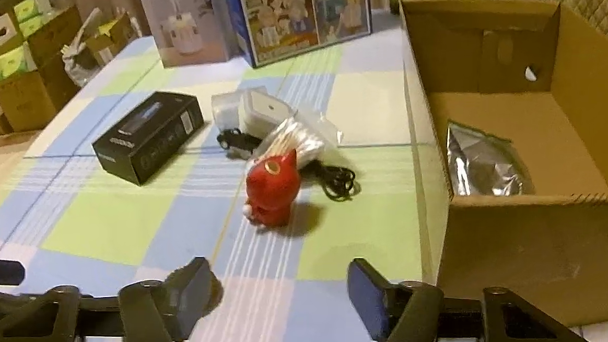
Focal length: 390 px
Need to know how long the black box at (149, 135) is before moving on.
A) 29 mm
B) 141 mm
C) 84 mm
D) 49 mm
=> B
Could you check which is nearer to the camera, the black box at (149, 135) or the brown cardboard box at (602, 244)?
A) the black box
B) the brown cardboard box
=> B
